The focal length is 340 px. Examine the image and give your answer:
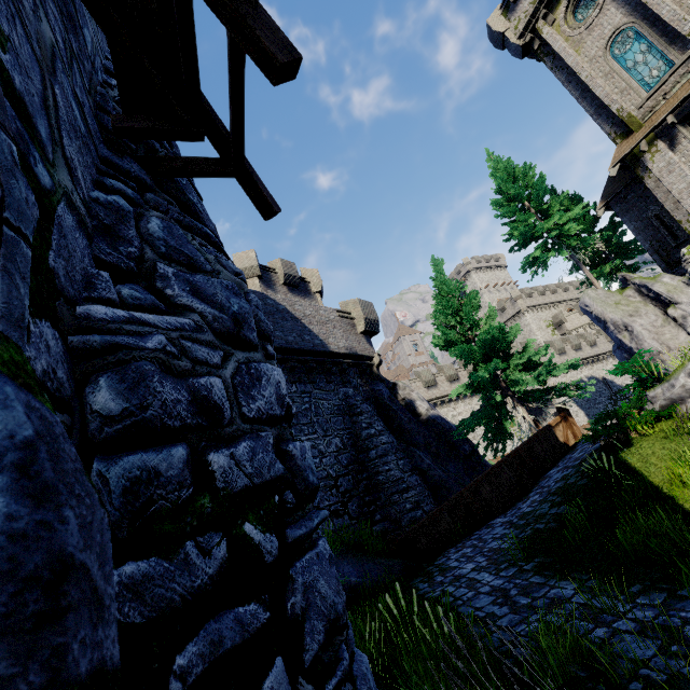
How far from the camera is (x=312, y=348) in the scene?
47.2ft

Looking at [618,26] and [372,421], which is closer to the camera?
[372,421]

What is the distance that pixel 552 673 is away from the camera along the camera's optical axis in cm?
372

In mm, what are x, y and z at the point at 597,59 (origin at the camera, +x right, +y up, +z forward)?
(13855, 15627, 18906)

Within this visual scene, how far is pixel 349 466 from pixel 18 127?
44.3 ft

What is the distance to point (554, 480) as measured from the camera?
1041cm

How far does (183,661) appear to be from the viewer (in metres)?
1.19

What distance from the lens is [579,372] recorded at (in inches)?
1724

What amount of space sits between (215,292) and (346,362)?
13.7 metres

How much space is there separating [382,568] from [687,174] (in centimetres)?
2172

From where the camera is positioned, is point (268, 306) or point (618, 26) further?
point (618, 26)

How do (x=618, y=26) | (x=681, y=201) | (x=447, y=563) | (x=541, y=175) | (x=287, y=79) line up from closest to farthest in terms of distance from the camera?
(x=287, y=79) → (x=447, y=563) → (x=681, y=201) → (x=618, y=26) → (x=541, y=175)

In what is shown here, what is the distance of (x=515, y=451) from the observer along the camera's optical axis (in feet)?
41.8

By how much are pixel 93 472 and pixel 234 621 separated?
83cm

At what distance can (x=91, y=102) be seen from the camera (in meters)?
2.48

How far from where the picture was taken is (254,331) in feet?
8.16

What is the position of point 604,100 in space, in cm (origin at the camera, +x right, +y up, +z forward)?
(1396, 1315, 1858)

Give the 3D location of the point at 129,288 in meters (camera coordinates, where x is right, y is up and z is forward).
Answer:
(-1.16, 0.30, 1.85)

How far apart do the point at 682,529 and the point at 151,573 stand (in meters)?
7.87

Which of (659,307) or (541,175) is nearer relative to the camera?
(659,307)

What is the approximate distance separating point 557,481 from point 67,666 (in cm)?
1218

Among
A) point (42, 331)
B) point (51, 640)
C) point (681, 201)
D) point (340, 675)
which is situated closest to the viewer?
point (51, 640)

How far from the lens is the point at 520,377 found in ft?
47.1
